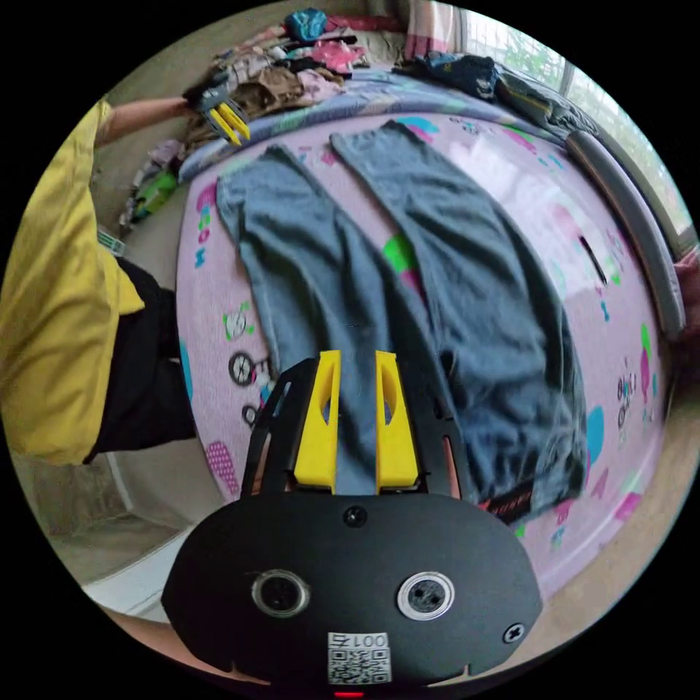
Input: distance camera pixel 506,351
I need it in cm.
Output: Roughly 25.5 cm.
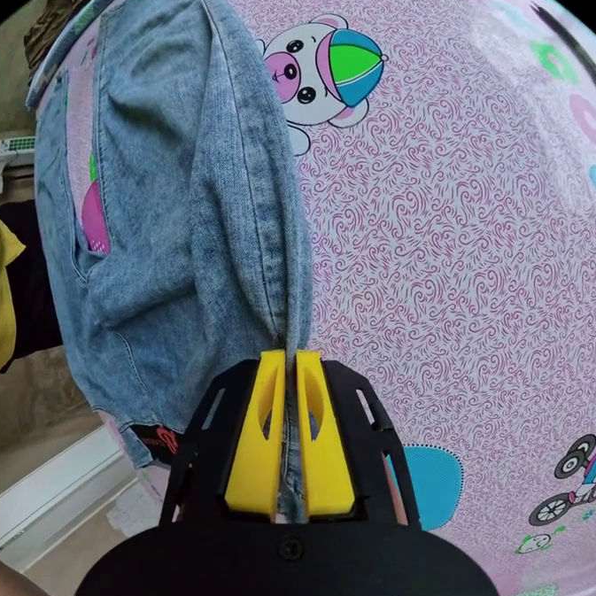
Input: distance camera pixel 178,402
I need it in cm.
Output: Roughly 27.5 cm.
